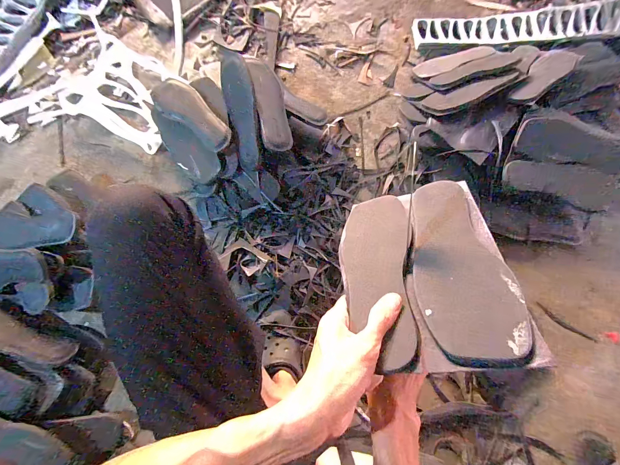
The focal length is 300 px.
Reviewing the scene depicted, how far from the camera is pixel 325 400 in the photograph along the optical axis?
0.252m

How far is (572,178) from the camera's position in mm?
707

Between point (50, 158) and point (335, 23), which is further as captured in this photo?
point (335, 23)

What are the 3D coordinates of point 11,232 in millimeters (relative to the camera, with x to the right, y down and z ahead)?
(-616, -1, 619)

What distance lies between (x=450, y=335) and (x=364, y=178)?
53.4 centimetres

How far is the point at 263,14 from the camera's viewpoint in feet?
2.895

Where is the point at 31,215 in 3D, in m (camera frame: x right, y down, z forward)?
(-0.599, -0.037, 0.644)

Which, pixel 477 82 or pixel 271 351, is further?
pixel 477 82

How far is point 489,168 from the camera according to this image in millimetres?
690

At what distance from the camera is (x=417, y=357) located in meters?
0.280

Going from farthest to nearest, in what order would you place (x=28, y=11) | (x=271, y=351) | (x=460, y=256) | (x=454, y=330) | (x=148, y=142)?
(x=28, y=11), (x=148, y=142), (x=271, y=351), (x=460, y=256), (x=454, y=330)

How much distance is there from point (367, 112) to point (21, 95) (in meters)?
0.945

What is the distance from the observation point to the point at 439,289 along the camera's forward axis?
1.027 ft

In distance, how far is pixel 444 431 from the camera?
607 millimetres

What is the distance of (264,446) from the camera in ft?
0.832

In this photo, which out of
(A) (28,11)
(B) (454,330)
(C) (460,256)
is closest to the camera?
(B) (454,330)

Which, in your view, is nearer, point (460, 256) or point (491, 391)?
point (460, 256)

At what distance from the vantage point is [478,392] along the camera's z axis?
24.70 inches

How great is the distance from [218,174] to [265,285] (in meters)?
0.276

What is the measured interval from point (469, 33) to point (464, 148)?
422 millimetres

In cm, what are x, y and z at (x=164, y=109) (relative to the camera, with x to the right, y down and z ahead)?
(-34.5, -29.2, 71.1)

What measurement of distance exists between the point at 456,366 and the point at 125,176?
2.685 feet

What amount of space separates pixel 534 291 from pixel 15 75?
1.466 metres
